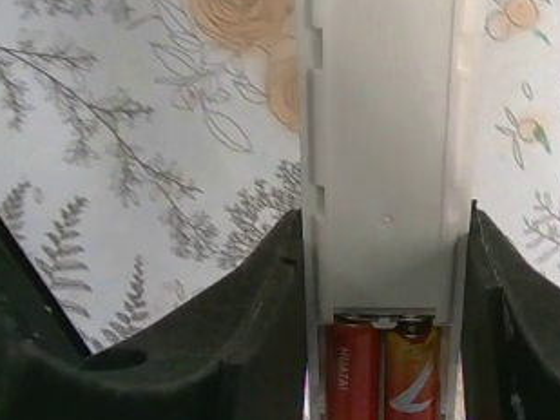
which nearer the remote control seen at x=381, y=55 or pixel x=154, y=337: Pixel x=154, y=337
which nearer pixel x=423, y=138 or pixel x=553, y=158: Pixel x=423, y=138
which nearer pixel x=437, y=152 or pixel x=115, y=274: Pixel x=437, y=152
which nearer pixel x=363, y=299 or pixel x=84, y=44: Pixel x=363, y=299
